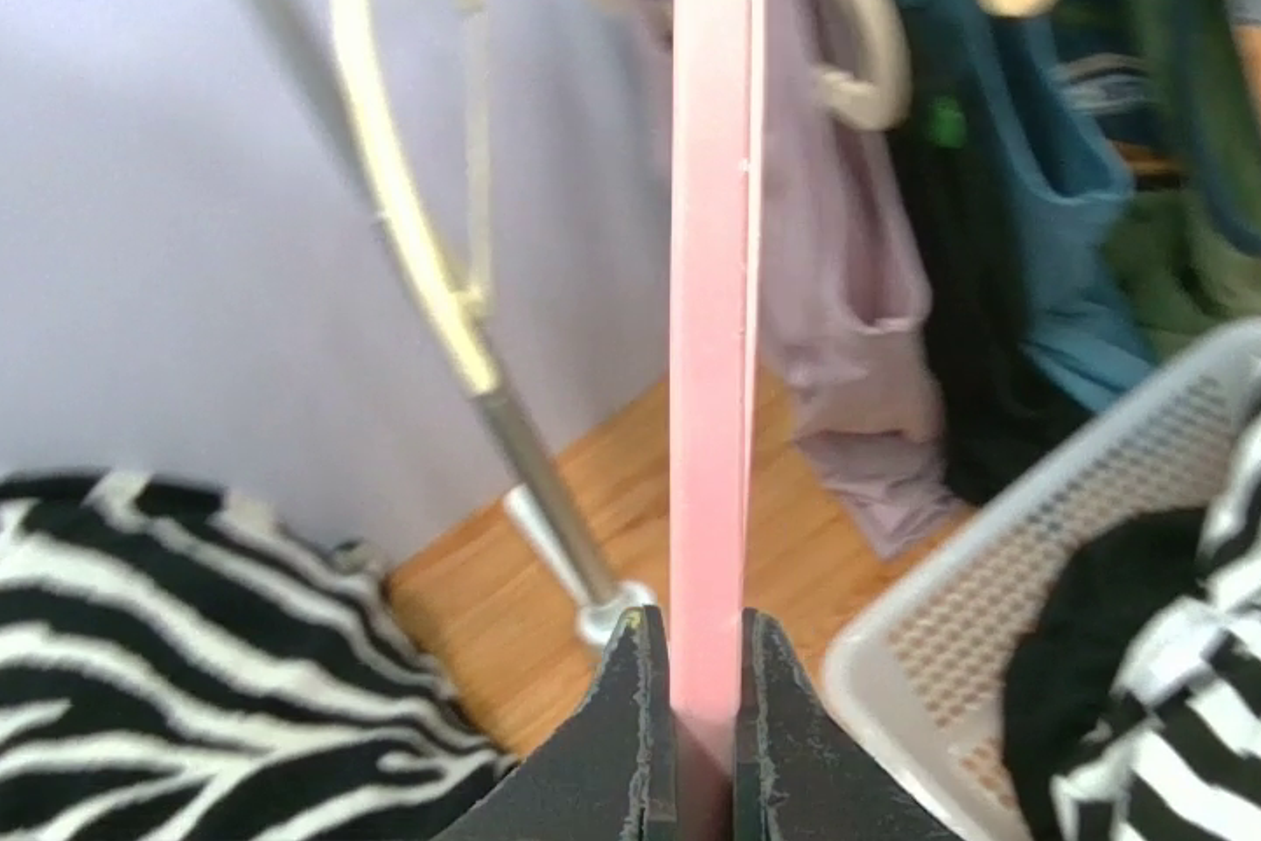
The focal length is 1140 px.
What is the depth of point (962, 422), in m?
0.733
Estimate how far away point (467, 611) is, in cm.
88.8
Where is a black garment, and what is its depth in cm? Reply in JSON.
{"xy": [1130, 570], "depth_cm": 63.4}
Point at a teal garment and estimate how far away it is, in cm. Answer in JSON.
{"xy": [1069, 186], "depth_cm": 58.2}
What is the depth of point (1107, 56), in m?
0.747
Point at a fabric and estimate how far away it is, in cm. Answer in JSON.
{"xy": [135, 675], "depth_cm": 60.6}
